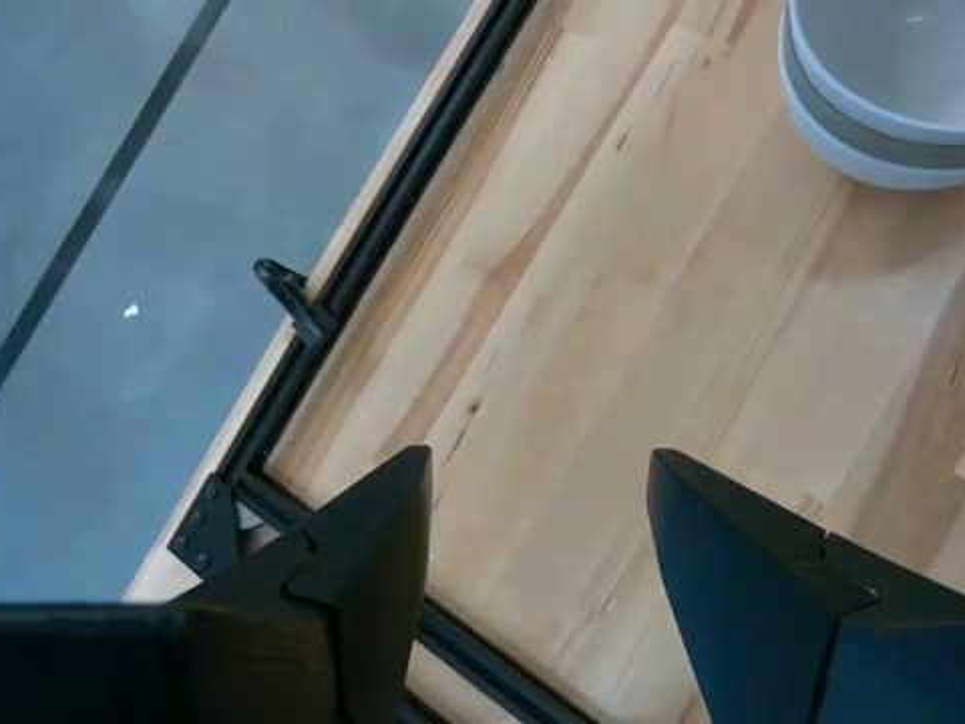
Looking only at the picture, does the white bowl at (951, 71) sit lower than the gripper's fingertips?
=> No.
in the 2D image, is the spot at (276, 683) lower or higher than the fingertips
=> Lower.
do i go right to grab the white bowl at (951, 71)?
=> Yes.
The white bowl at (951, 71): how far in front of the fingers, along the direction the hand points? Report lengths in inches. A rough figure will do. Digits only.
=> 11
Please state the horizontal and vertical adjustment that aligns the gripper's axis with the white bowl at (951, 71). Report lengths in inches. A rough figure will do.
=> right: 9 / up: 3
